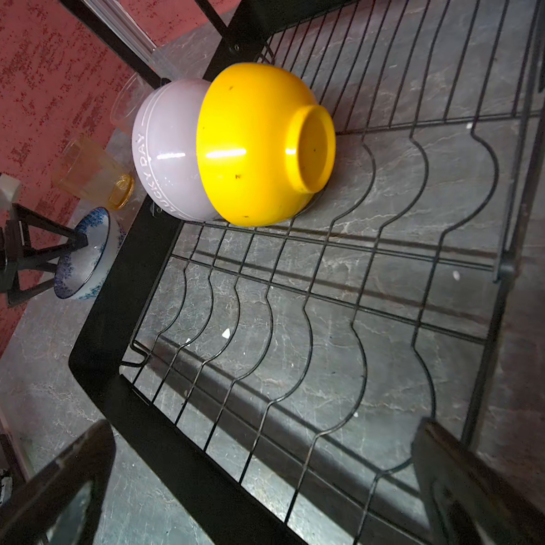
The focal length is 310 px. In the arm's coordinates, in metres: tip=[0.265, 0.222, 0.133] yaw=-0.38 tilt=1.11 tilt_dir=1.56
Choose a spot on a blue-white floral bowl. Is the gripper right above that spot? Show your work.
Blue-white floral bowl: pixel (78, 269)
Going straight down, the gripper lands at: (375, 444)
Error right in the picture ≈ -0.353 m
Error up in the picture ≈ 0.201 m
Picture right, in the arm's axes = (cos(yaw), sin(yaw)) = (cos(-0.38), sin(-0.38)) = (0.929, -0.371)
Picture up, in the arm's axes = (-sin(yaw), cos(yaw)) = (0.371, 0.929)
Move = error right · picture right + error up · picture up = -0.353 · (0.929, -0.371) + 0.201 · (0.371, 0.929) = (-0.253, 0.318) m
Goal = tip + move = (0.265, 0.222) + (-0.253, 0.318) = (0.012, 0.540) m
Length of the move = √((-0.253)² + 0.318²) = 0.406 m
Lined up (within 0.02 m)? 0.406 ≥ 0.02, so no
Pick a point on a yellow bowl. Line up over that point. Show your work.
Yellow bowl: pixel (265, 129)
Going straight down, the gripper lands at: (375, 444)
Error right in the picture ≈ -0.005 m
Error up in the picture ≈ 0.154 m
Picture right, in the arm's axes = (cos(yaw), sin(yaw)) = (cos(-0.38), sin(-0.38)) = (0.929, -0.371)
Picture up, in the arm's axes = (-sin(yaw), cos(yaw)) = (0.371, 0.929)
Move = error right · picture right + error up · picture up = -0.005 · (0.929, -0.371) + 0.154 · (0.371, 0.929) = (0.052, 0.145) m
Goal = tip + move = (0.265, 0.222) + (0.052, 0.145) = (0.317, 0.367) m
Length of the move = √(0.052² + 0.145²) = 0.154 m
Lined up before moving (within 0.02 m)? 0.154 ≥ 0.02, so no
